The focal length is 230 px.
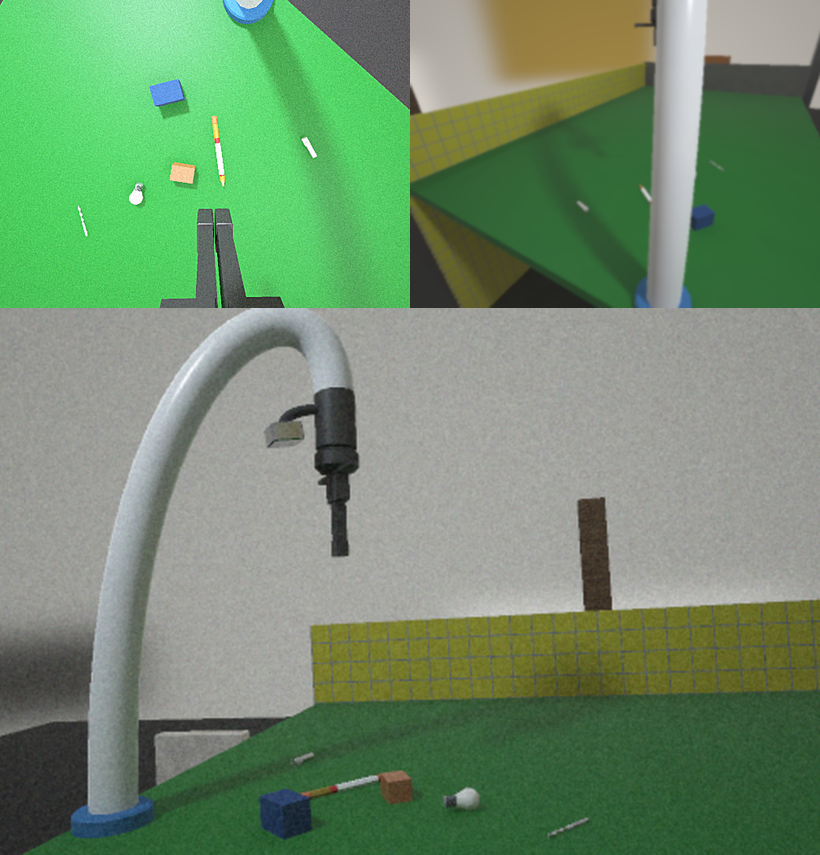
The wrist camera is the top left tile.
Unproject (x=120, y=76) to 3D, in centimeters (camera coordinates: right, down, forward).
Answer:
(-15.7, -14.5, 43.8)

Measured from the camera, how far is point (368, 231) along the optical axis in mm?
484

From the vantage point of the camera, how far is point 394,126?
0.449m

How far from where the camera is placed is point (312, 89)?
438mm

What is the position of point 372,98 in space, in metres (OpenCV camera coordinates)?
(0.326, -0.108, 0.440)

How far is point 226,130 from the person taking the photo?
45.2 centimetres

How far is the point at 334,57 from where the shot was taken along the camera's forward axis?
429mm

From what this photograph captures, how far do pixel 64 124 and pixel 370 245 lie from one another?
671mm

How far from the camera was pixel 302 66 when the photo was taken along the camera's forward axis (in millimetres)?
432

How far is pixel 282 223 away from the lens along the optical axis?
0.482m

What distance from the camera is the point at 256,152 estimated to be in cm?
45.9

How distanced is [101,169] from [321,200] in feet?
1.475

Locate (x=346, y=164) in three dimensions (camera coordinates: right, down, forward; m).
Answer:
(0.285, 0.020, 0.461)

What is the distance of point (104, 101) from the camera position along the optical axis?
445mm
